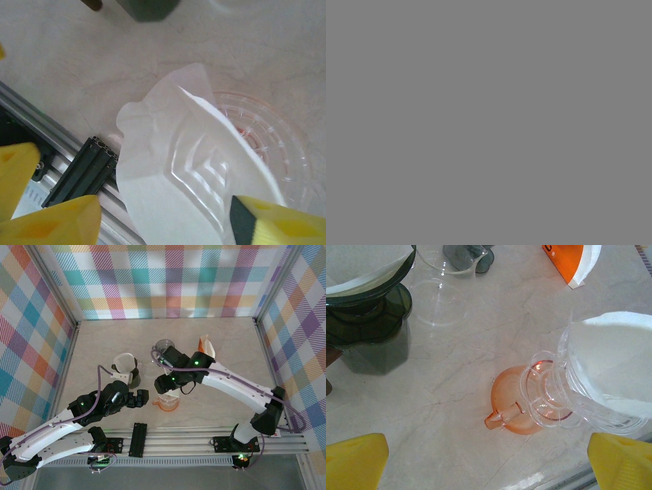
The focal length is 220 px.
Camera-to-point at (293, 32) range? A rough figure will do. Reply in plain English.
Around 0.26 meters.

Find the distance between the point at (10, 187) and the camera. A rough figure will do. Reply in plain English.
The camera is 0.10 meters from the point at (10, 187).

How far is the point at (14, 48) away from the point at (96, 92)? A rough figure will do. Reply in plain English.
Approximately 0.18 meters.

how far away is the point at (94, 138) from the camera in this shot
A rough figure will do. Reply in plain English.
Close to 0.34 meters.

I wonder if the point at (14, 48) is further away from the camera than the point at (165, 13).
Yes

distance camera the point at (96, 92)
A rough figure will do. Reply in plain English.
Approximately 0.34 meters.

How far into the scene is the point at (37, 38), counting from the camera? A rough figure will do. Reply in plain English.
Roughly 0.36 meters.

